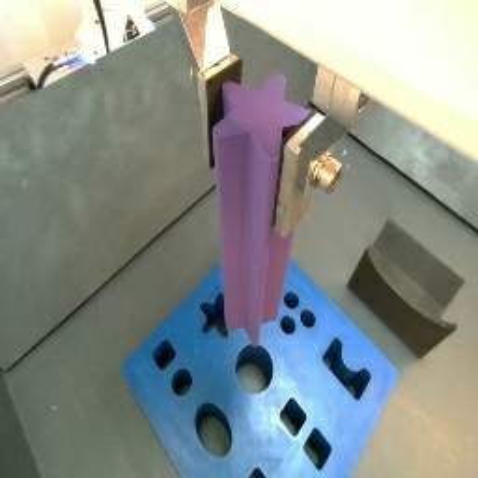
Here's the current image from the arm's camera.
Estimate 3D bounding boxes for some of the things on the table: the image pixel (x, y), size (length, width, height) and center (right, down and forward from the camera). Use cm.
dark gray curved block: [406, 286], [12.4, 11.9, 6.2], [24.2, 4.0, 41.5] cm

